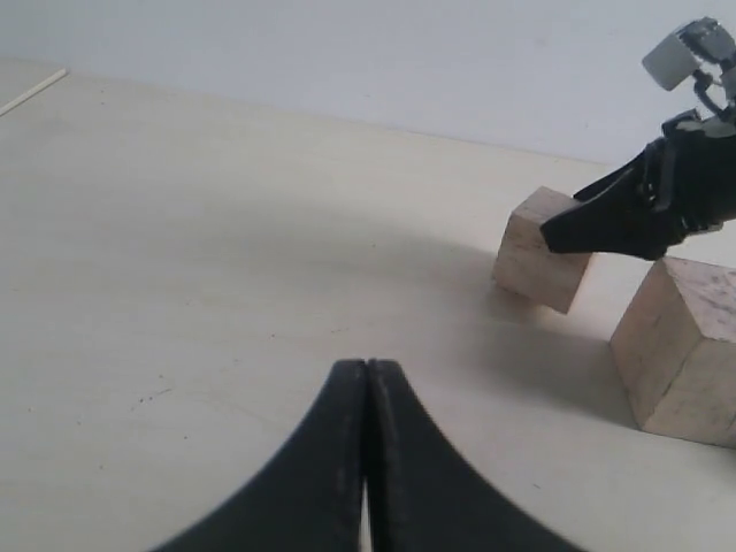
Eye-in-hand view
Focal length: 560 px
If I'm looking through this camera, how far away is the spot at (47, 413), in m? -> 0.300 m
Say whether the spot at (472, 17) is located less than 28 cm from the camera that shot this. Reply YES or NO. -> NO
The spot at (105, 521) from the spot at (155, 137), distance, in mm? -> 407 mm
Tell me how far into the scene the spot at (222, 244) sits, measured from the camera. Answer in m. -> 0.440 m
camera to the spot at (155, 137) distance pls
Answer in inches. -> 22.7 in
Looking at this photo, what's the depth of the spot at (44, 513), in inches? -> 10.2 in
